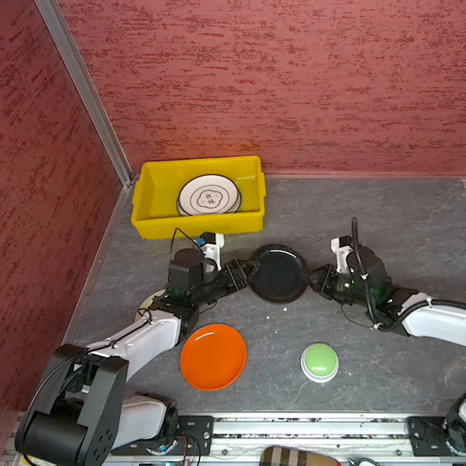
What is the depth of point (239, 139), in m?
1.167
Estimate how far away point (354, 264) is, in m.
0.693
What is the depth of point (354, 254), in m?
0.719
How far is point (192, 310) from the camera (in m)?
0.686
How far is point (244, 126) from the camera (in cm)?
112.4
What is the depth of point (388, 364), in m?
0.855
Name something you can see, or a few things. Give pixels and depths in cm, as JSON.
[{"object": "green push button", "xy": [319, 362], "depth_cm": 83.3}]
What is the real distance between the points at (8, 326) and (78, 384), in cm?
39.7
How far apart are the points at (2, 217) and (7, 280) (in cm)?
12.8
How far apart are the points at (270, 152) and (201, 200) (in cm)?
27.3
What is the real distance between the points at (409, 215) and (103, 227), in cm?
96.0
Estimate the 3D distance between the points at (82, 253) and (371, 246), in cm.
82.1
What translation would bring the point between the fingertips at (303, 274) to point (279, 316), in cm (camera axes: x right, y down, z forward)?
-5.6, 11.6, 5.7
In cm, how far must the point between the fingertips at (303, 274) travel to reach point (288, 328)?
14.6
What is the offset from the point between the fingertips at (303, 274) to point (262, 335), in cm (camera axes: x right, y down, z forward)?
-9.9, 15.4, 2.2
